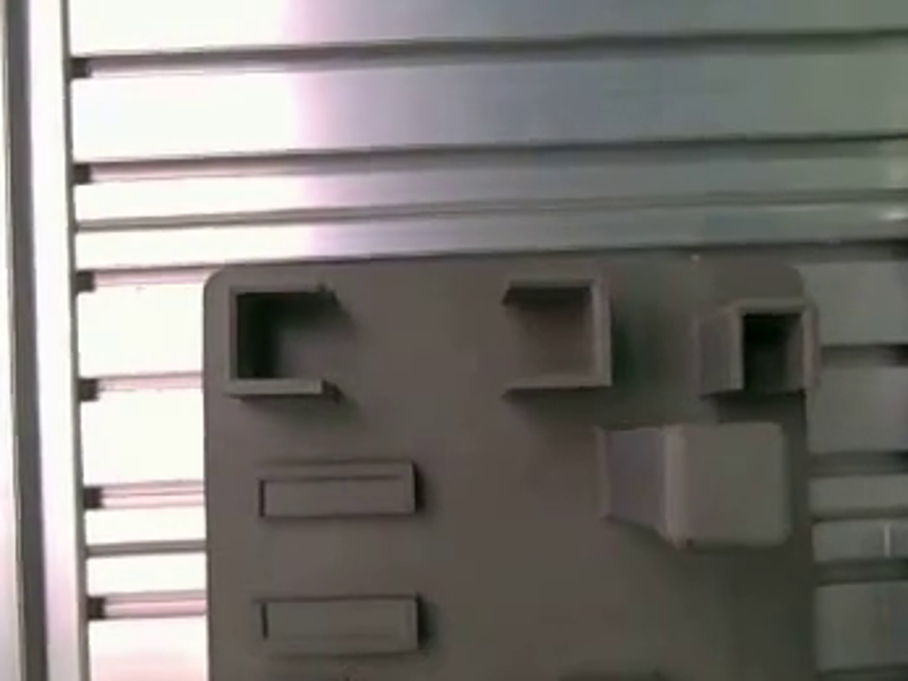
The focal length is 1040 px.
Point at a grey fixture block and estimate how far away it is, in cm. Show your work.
Pixel: (705, 486)
Opposite edges: (692, 423), (698, 548)
Apparent span = sqrt((698 - 692)^2 + (548 - 423)^2) = 125 px
Physical span: about 2.8 cm
Depth = focal length * physical span / apparent span = 1040 * 2.8 / 125 = 23.3 cm
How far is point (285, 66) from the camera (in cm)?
38.3
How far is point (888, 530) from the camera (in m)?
0.382
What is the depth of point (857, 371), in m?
0.383
